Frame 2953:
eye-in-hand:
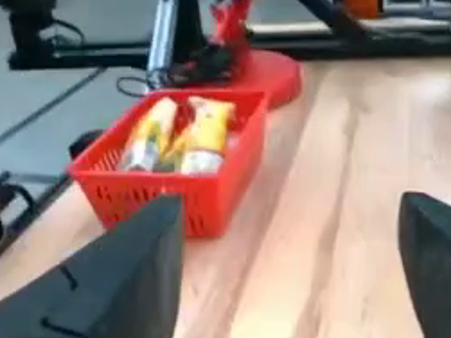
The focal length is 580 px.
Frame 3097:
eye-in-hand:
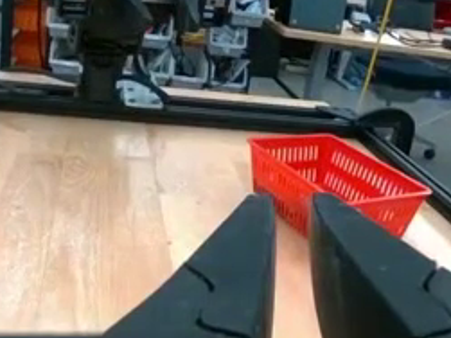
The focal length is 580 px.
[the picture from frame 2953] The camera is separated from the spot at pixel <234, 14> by 624 mm.
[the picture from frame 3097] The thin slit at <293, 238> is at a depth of 532 mm.
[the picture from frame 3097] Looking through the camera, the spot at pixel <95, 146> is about 662 mm away.
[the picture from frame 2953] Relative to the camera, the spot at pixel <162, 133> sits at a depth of 455 mm.
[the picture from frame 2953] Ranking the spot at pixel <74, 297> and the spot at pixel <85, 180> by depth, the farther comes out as the spot at pixel <85, 180>.
